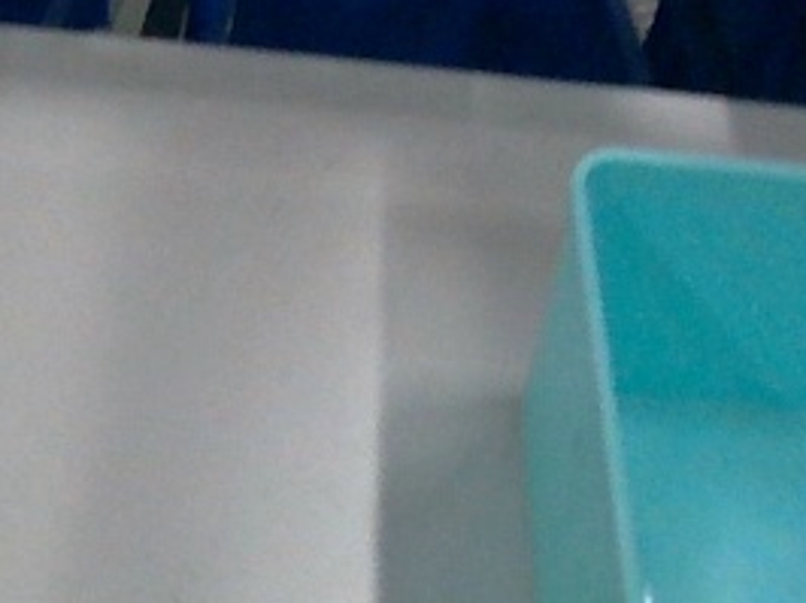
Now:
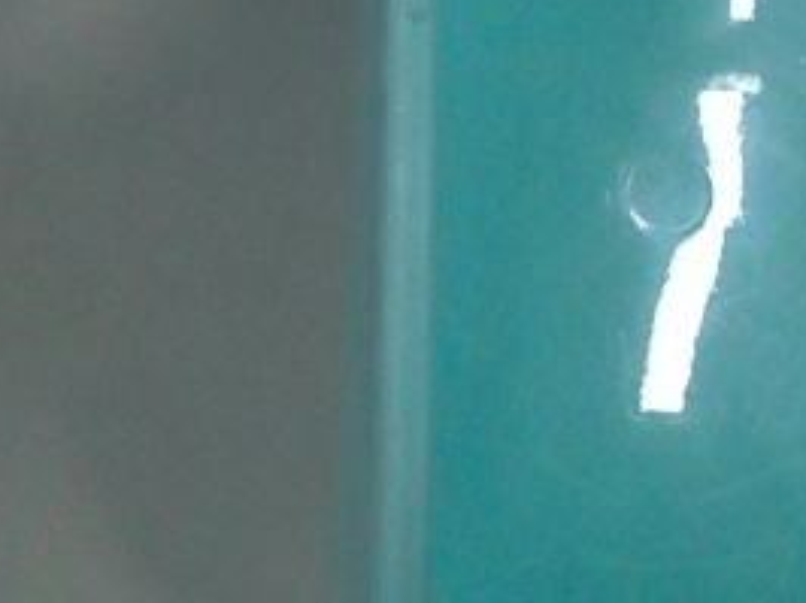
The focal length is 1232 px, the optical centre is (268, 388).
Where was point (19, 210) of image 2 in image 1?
[411, 571]
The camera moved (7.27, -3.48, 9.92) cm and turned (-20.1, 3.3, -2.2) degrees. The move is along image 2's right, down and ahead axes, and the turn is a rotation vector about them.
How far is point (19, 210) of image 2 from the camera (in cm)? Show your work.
Match in image 1: (411, 571)
Lens distortion: small
Without the rotation = (411, 571) rotated by (20.1, -3.3, 2.2) degrees = (341, 138)
Shift in x = 341 - 19 = 322 px
Pixels from centre = 341 - 268 = 73 px
Depth = (focal length × move right - pixels from centre × move ahead) / shift = (1232 × 7.27 - 73 × 9.92) / 322 = (8956.64 - 724.16) / 322 = 8232.48 / 322 = 25.6 cm
